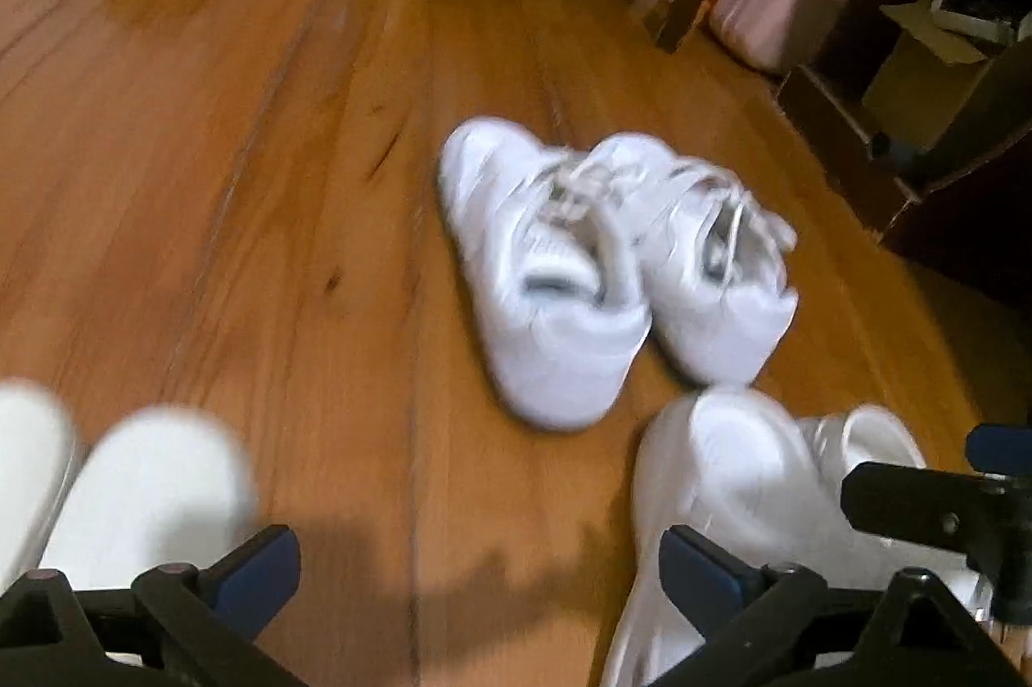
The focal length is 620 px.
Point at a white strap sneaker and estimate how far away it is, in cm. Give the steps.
Location: (548, 260)
Endpoints: (470, 290), (631, 243)
Span in pixels = √((631 − 470)² + (290 − 243)²) = 168 px
Real span ≈ 9.6 cm
Distance = focal length × real span / span in pixels = 620 × 9.6 / 168 = 35.4 cm
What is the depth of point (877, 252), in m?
0.669
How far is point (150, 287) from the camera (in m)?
0.356
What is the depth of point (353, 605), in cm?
28.3
